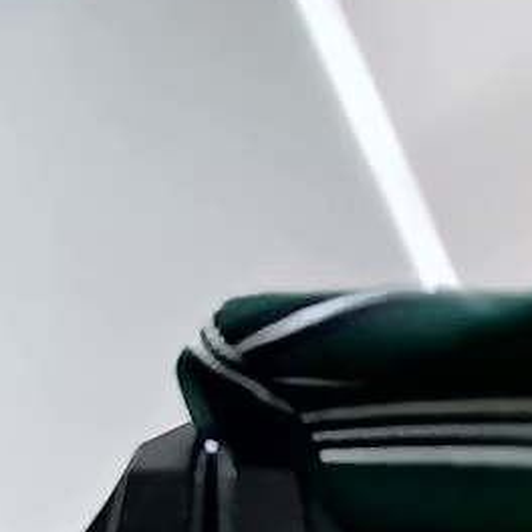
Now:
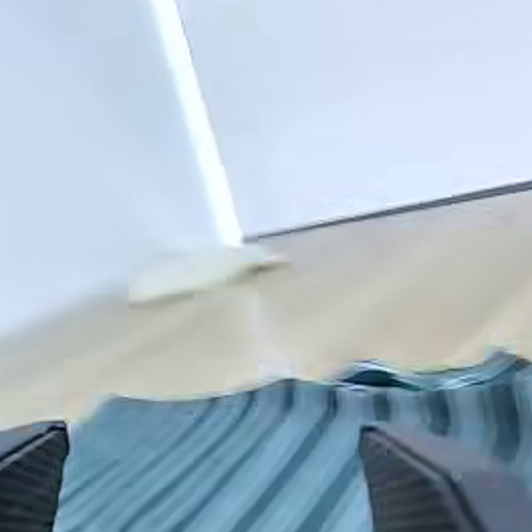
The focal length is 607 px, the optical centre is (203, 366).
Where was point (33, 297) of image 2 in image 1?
hidden
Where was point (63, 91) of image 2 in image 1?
[309, 256]
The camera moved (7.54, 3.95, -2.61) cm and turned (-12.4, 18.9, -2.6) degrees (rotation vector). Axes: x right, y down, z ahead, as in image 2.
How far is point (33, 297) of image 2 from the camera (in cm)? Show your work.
Match in image 1: hidden, so can't triangulate
Depth ≈ 84.1 cm
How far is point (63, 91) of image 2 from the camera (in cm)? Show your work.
Match in image 1: (309, 256)
Lens distortion: small
Without the rotation = (309, 256) rotated by (12.4, -18.9, 2.6) degrees = (115, 113)
Shift in x = 115 − 63 = 52 px
Pixels from centre = 115 − 203 = -88 px
Depth = (focal length × move right − pixels from centre × move ahead) ÷ shift = (607 × 7.54 − (-88) × (-2.61)) ÷ 52 = (4576.78 − 229.68) ÷ 52 = 4347.1 ÷ 52 = 83.6 cm
